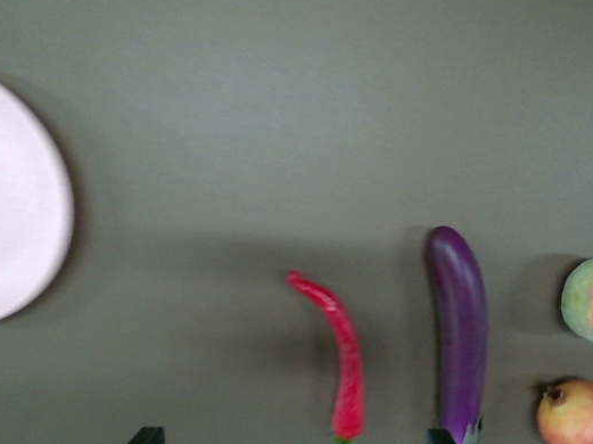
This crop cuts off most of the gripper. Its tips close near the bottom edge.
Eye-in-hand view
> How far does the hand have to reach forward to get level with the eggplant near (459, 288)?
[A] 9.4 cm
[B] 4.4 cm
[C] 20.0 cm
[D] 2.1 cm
C
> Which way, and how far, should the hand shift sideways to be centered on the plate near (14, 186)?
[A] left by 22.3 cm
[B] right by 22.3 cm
A
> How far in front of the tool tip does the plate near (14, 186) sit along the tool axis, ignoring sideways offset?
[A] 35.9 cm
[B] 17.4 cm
B
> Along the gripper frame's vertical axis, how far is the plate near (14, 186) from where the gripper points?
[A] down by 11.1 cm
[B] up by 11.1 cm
B
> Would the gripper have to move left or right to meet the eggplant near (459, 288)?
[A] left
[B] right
B
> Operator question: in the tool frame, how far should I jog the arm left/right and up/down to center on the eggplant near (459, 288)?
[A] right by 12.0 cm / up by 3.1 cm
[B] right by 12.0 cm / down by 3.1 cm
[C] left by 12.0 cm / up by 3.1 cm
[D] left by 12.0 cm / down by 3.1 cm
A
